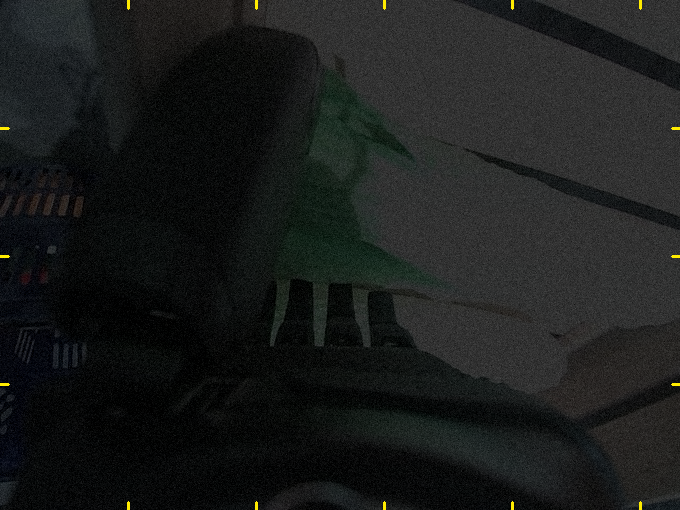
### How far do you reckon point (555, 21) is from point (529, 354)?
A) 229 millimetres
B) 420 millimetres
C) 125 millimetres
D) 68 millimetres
A

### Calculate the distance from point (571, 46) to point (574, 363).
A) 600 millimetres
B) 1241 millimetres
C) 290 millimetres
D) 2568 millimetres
C

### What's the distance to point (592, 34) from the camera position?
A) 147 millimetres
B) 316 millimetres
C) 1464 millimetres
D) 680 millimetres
A

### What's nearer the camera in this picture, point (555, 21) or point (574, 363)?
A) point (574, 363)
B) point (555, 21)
B

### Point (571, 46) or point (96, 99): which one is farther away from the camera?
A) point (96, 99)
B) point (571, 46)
A

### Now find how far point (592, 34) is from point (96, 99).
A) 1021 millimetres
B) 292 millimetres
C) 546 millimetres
C

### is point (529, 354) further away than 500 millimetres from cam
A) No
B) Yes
A

